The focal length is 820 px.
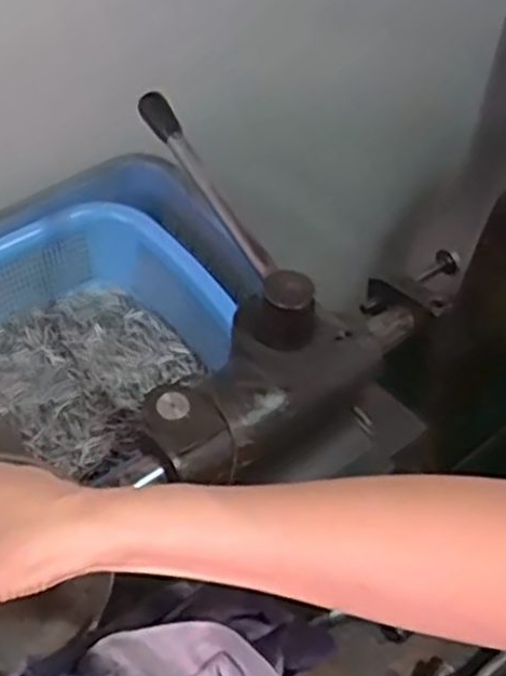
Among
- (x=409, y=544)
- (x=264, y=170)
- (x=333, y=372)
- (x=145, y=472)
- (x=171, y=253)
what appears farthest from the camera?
(x=264, y=170)

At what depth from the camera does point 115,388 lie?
69.4 cm

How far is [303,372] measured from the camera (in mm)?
480

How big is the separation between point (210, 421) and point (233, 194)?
0.781 m

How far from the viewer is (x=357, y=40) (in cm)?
118.1

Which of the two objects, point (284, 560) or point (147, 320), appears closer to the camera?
point (284, 560)

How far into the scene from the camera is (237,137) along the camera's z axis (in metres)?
1.189

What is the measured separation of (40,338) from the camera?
0.728m

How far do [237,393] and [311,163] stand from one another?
81.4 centimetres

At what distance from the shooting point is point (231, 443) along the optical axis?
449 mm

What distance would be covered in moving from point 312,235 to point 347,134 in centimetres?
15.7

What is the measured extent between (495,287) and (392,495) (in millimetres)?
732

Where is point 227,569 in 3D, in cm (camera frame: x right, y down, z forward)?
(-1.1, 10.0, 35.0)

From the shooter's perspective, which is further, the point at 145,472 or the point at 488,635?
the point at 145,472

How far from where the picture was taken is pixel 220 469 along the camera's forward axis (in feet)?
1.463

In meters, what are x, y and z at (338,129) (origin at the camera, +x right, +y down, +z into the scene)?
(0.123, -0.305, 1.223)

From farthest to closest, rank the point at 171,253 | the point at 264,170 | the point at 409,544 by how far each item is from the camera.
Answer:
the point at 264,170 > the point at 171,253 > the point at 409,544

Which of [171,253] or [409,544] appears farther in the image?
[171,253]

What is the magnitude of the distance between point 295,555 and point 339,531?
0.071 ft

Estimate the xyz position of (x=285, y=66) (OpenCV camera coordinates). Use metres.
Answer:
(0.044, -0.382, 1.180)

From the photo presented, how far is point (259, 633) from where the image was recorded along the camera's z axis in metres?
0.390

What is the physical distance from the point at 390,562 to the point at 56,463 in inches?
14.93

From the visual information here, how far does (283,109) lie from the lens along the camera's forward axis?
1.212 m
